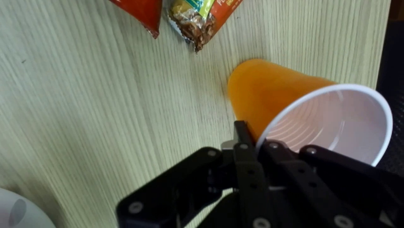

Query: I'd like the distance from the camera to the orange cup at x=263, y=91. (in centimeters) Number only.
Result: 16.0
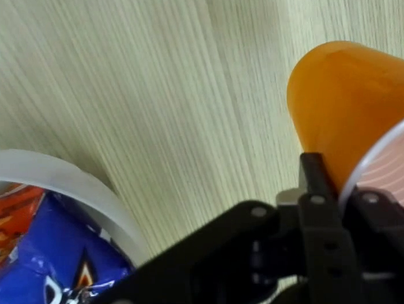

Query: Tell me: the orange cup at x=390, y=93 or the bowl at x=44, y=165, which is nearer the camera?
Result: orange cup
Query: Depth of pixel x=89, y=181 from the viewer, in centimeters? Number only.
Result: 28.8
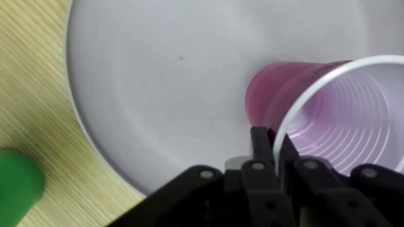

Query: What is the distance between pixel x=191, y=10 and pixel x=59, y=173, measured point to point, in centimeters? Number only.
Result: 17.9
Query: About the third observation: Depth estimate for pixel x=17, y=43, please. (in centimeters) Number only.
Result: 28.9
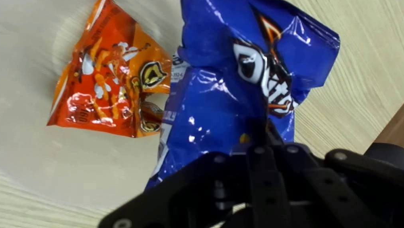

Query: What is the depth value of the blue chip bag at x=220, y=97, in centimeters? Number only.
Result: 15.4
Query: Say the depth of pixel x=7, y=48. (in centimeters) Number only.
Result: 23.6
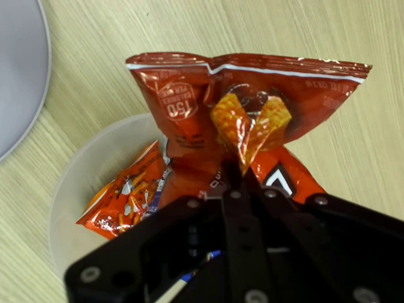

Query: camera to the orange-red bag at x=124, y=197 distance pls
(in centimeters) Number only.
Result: 31.1
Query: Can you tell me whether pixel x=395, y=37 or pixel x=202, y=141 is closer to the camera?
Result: pixel x=202, y=141
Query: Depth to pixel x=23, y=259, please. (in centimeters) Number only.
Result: 31.9
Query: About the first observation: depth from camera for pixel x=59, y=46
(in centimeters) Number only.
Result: 19.5
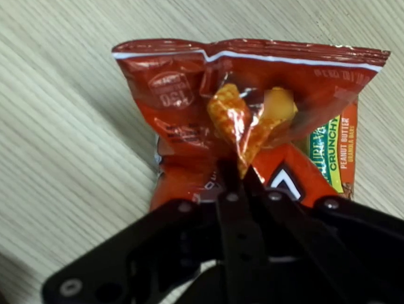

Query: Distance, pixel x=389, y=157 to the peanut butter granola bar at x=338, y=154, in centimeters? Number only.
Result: 7.4
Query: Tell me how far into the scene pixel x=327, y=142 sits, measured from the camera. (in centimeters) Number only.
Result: 23.8
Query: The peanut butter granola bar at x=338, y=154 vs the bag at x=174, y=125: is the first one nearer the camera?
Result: No
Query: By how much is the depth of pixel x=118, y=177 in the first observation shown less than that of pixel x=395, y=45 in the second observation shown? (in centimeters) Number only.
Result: 8.0
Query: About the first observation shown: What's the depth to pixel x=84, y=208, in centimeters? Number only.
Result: 26.5
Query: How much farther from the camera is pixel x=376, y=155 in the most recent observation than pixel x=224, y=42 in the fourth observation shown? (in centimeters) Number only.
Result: 14.2
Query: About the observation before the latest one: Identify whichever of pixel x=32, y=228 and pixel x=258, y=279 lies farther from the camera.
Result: pixel x=32, y=228
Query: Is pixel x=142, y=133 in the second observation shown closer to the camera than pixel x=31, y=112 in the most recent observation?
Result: No
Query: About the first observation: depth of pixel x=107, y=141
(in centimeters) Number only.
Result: 23.9
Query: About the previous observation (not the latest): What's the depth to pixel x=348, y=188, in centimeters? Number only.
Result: 53.0
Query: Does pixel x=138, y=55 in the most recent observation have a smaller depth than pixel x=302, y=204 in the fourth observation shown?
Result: No
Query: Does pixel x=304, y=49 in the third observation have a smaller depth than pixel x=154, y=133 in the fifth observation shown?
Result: Yes
